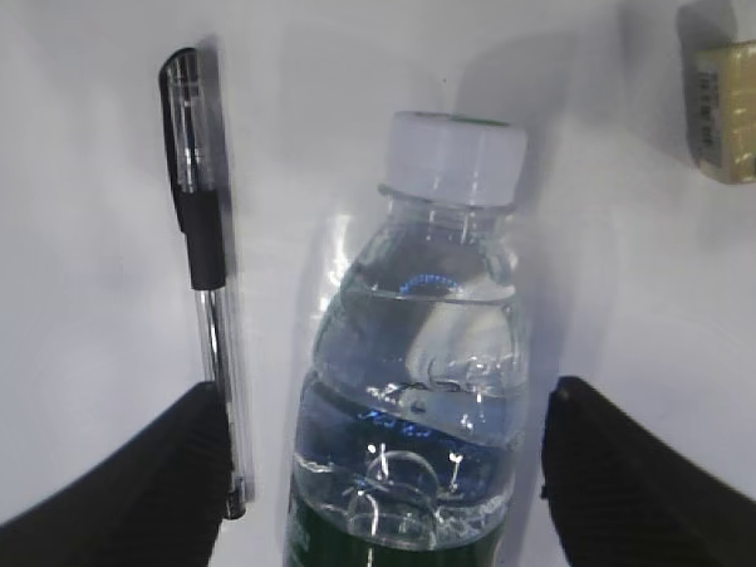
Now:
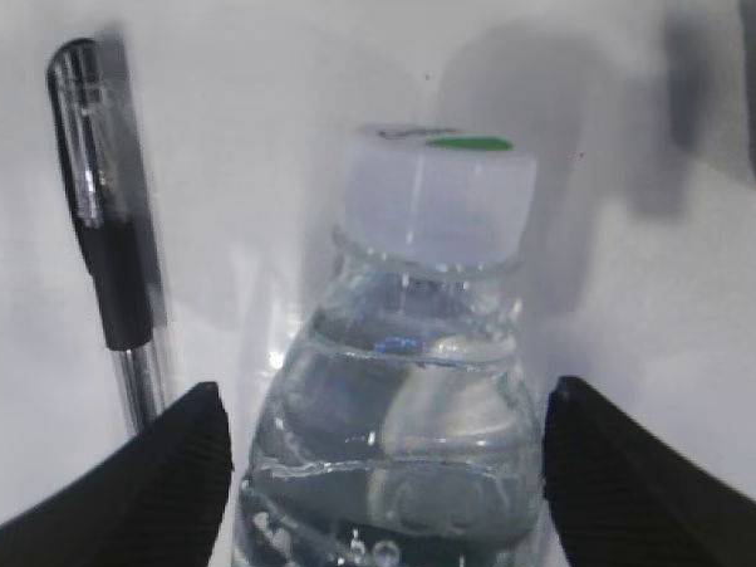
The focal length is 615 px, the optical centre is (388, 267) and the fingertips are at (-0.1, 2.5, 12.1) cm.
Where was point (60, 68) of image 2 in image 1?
[171, 70]
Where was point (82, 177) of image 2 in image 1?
[182, 153]
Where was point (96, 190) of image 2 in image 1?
[192, 163]
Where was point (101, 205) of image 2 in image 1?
[195, 175]
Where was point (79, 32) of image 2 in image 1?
[186, 43]
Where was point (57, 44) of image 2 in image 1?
[170, 53]
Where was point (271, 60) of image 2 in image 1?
[330, 64]
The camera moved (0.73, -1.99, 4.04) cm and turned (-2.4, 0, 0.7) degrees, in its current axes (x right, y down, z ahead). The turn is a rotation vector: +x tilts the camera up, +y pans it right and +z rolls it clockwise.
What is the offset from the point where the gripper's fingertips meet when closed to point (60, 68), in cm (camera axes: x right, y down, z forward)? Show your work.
Match in image 1: (171, 70)
Lens distortion: small
With the camera's turn undone = (171, 70) rotated by (2.4, 0, -0.7) degrees = (165, 44)
Disparity in x = 165 - 60 = 105 px
Pixels from centre = 165 - 388 = -223 px
Depth = (focal length * move right - pixels from centre * move ahead) / disparity = (615 * 0.73 - (-223) * 4.04) / 105 = (448.95 - (-900.92)) / 105 = 1349.87 / 105 = 12.9 cm
Right of the camera = (x - centre x) * depth / focal length = (60 - 388) * 12.9 / 615 = -6.9 cm
Down from the camera = (y - centre y) * depth / focal length = (68 - 267) * 12.9 / 615 = -4.2 cm
From the fingertips = (right, down, depth) - fingertips = (-6.9, -4.2, 12.9) - (-0.1, 2.5, 12.1) = (-6.8, -6.7, 0.8) cm
Would the fingertips close on that exact spot? no
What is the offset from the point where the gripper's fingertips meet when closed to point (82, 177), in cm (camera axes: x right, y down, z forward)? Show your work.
Match in image 1: (182, 153)
Lens distortion: small
With the camera's turn undone = (182, 153) rotated by (2.4, 0, -0.7) degrees = (179, 129)
Disparity in x = 179 - 82 = 97 px
Pixels from centre = 179 - 388 = -209 px
Depth = (focal length * move right - pixels from centre * move ahead) / disparity = (615 * 0.73 - (-209) * 4.04) / 97 = (448.95 - (-844.36)) / 97 = 1293.31 / 97 = 13.3 cm
Right of the camera = (x - centre x) * depth / focal length = (82 - 388) * 13.3 / 615 = -6.6 cm
Down from the camera = (y - centre y) * depth / focal length = (177 - 267) * 13.3 / 615 = -1.9 cm
From the fingertips = (right, down, depth) - fingertips = (-6.6, -1.9, 13.3) - (-0.1, 2.5, 12.1) = (-6.5, -4.4, 1.2) cm
Would the fingertips close on that exact spot? no
